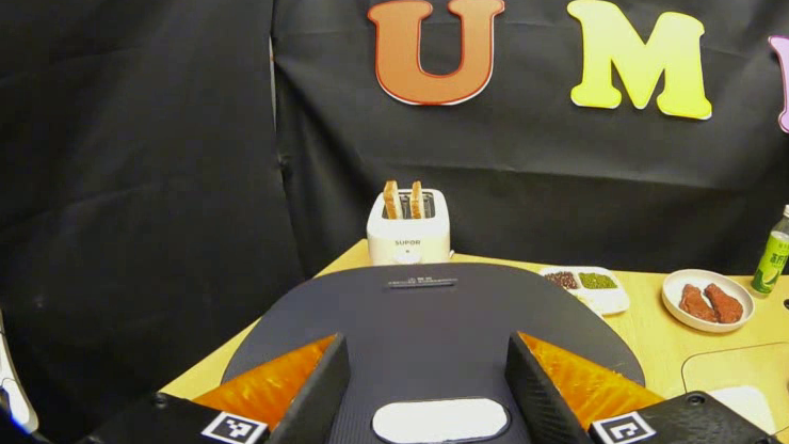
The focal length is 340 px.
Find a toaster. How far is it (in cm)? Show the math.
Location: (411, 240)
Endpoints: (367, 231), (449, 223)
Span in pixels = sqrt((449 - 367)^2 + (231 - 223)^2) = 82 px
Real span ≈ 12.8 cm
Depth = focal length * real span / span in pixels = 340 * 12.8 / 82 = 53.1 cm
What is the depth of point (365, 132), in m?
0.758
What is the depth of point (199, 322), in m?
0.661
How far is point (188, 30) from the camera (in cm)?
51.1
